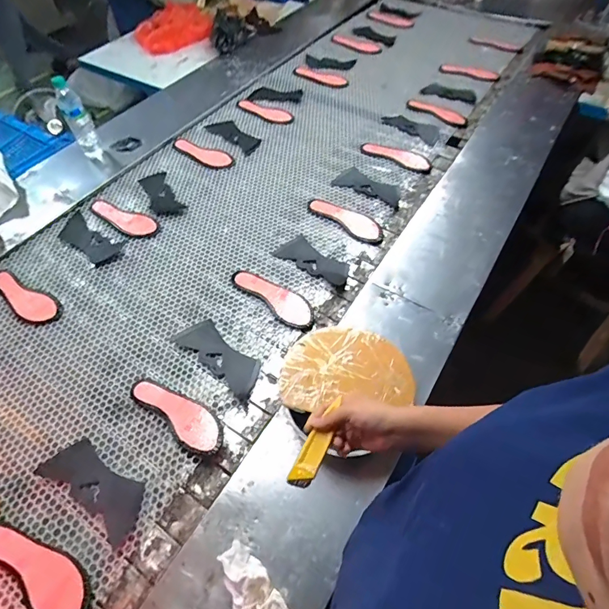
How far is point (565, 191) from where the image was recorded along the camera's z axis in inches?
49.56

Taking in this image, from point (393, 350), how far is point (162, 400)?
468 mm

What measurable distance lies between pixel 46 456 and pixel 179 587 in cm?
35.7

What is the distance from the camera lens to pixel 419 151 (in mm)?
1242

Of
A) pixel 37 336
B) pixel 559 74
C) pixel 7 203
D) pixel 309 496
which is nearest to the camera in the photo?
pixel 309 496

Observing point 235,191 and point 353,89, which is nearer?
point 235,191

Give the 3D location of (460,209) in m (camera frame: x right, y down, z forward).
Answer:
(0.421, -0.257, 1.053)

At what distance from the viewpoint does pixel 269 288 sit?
3.100ft

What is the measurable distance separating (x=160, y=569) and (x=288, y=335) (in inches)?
18.85

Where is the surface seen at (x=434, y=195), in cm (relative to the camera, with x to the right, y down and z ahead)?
(36.3, -30.5, 108.7)

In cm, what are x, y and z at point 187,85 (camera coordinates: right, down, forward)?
(-41.3, -77.4, 138.0)

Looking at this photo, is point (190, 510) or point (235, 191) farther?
point (235, 191)

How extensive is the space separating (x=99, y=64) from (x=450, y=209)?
1443 millimetres

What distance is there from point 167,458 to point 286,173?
859 mm

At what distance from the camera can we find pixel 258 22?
68.26 inches

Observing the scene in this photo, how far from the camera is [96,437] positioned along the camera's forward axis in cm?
75.7

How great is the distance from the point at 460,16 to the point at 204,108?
4.238 feet

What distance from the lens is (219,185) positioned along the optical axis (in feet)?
3.86

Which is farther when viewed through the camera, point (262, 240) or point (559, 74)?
point (559, 74)

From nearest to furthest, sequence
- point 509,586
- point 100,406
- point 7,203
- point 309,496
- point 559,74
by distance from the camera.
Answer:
point 509,586
point 309,496
point 100,406
point 7,203
point 559,74

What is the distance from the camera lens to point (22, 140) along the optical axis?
4.254ft

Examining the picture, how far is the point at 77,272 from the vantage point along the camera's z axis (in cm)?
98.8

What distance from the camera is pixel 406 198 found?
1.12 m
